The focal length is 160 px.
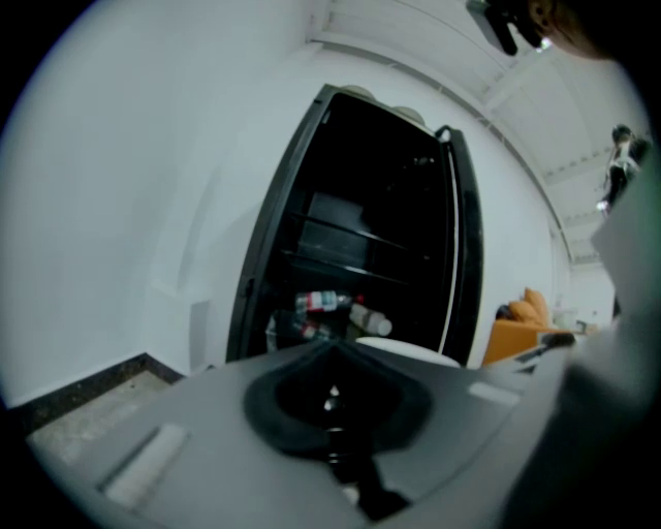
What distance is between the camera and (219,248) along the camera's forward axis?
20.13 inches

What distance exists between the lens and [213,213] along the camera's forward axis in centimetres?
51.0

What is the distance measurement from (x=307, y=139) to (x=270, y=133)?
0.582 meters

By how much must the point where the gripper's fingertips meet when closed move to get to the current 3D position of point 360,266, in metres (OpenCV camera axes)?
(0.094, -0.044, 0.430)

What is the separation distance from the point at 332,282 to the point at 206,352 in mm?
585

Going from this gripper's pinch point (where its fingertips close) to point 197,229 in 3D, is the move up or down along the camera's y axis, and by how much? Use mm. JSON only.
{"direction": "up", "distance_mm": 184}

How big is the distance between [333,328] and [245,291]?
35.2 cm

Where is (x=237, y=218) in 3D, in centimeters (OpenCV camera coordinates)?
(-36.4, -17.3, 53.2)

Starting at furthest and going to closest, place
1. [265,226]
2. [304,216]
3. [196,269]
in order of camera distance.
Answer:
[196,269] → [304,216] → [265,226]

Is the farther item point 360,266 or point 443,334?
point 360,266

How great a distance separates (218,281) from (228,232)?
187 mm

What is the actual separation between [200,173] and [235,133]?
0.254 metres

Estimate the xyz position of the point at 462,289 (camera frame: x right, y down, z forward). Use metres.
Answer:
(0.237, 0.048, 0.233)

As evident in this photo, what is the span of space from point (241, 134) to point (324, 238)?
25.69 inches

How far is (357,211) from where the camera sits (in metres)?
0.555

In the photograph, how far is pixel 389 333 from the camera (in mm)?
361

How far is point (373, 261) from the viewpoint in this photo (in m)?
0.542

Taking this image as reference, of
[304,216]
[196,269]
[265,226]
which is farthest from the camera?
[196,269]

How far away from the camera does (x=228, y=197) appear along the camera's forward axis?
0.527 metres

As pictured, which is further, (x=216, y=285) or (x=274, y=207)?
(x=216, y=285)

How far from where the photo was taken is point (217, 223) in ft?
1.685

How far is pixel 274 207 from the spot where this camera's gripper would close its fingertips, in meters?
0.182

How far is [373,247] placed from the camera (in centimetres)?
55.4

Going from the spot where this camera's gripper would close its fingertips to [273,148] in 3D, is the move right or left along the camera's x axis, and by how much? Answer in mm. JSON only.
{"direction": "left", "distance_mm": 268}

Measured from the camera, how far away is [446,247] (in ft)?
0.889

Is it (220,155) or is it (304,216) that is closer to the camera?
(304,216)

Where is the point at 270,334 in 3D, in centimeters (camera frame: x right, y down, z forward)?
(-10.5, 12.1, 24.1)
